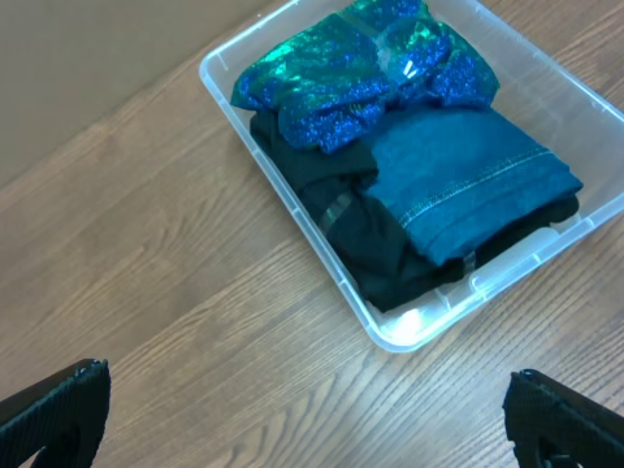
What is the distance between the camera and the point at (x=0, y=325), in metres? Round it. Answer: Somewhere near 0.57 m.
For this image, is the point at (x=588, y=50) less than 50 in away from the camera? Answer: Yes.
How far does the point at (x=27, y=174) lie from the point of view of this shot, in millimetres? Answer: The camera is 659 mm from the point at (x=27, y=174).
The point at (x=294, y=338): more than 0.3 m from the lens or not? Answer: Yes.
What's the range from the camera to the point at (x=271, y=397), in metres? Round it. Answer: 0.46 m, roughly.
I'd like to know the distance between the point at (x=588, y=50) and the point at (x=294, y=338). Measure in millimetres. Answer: Best guess: 511 mm.
